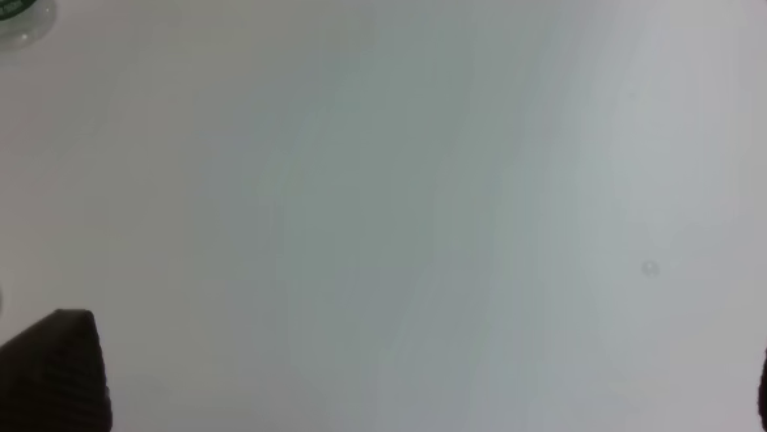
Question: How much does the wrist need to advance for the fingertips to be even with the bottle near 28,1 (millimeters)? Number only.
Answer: 359

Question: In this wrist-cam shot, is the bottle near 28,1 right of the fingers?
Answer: nope

